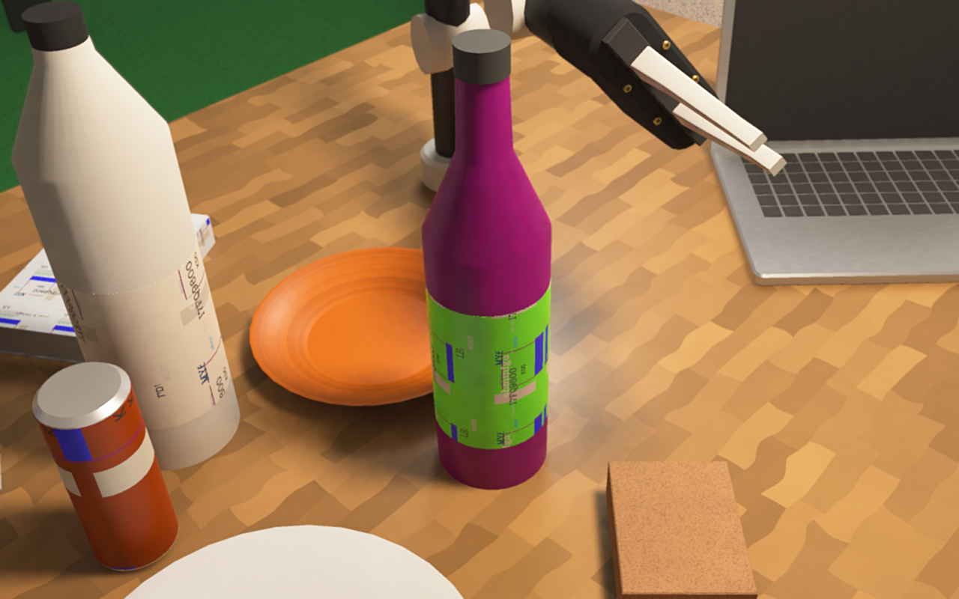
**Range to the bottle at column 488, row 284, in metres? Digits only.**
0.549

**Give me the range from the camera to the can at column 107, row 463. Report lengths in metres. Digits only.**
0.552

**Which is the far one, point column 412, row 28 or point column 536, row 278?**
point column 412, row 28

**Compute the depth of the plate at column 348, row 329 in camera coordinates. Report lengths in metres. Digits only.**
0.786

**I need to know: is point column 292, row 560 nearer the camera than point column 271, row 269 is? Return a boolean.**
true

